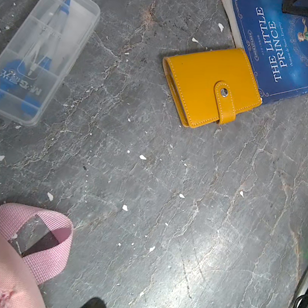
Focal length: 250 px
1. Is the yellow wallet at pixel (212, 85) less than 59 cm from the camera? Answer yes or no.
Yes.
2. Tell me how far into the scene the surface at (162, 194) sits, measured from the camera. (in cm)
27.5 cm from the camera.
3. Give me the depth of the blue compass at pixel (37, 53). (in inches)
Estimated at 10.0 in.
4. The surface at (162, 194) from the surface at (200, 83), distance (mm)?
It comes to 124 mm.
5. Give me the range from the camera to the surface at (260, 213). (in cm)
Maybe 30.0 cm.
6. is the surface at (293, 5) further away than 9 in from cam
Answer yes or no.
Yes.
